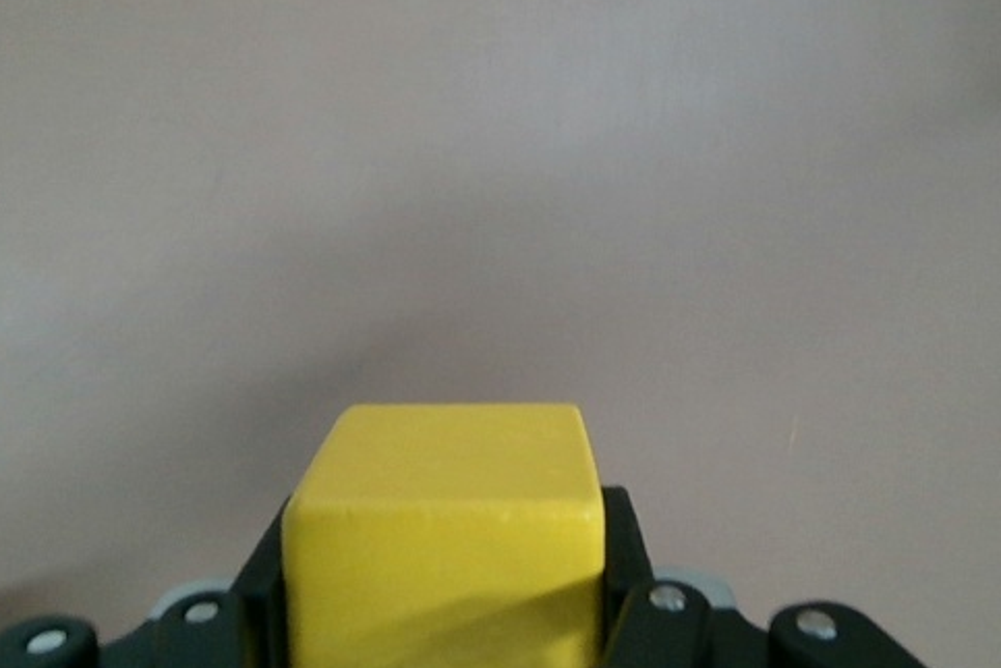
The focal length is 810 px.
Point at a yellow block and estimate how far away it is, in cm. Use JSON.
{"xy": [446, 523], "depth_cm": 11.8}
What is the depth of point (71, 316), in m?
0.470
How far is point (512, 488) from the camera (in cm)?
12.3
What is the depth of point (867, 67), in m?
0.449
